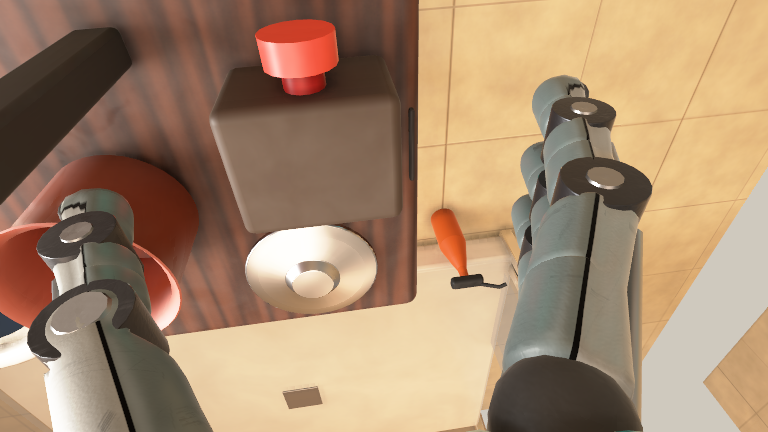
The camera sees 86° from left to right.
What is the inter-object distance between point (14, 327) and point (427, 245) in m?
1.18

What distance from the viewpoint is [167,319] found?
13.34 inches

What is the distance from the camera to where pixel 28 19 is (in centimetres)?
27.7

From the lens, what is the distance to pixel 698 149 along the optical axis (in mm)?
1469

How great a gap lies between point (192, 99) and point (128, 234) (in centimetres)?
25.2

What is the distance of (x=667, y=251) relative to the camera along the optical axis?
5.940 feet

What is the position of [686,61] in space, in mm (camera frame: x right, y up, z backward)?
(906, 463, -1246)

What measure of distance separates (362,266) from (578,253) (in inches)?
15.88

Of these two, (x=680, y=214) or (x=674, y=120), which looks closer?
(x=674, y=120)

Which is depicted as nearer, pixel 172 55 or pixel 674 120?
pixel 172 55

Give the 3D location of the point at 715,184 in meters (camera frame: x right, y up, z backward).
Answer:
(1.268, 0.120, -1.590)

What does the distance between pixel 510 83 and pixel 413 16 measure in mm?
998

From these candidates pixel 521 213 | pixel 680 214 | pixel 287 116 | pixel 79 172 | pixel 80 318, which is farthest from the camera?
pixel 680 214

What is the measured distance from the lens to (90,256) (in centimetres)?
8.9

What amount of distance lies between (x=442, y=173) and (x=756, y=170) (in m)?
1.23

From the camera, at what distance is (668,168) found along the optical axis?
4.943 ft

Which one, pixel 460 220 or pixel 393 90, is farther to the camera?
pixel 460 220

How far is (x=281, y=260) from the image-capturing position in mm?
431

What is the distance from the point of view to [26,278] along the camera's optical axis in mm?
324

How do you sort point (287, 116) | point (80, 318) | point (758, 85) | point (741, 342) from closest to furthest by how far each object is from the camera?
point (80, 318)
point (287, 116)
point (758, 85)
point (741, 342)

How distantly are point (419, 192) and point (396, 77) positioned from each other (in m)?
1.10

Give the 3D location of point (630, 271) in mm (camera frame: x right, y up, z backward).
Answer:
(38, -9, -64)

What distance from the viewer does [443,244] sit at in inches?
53.92
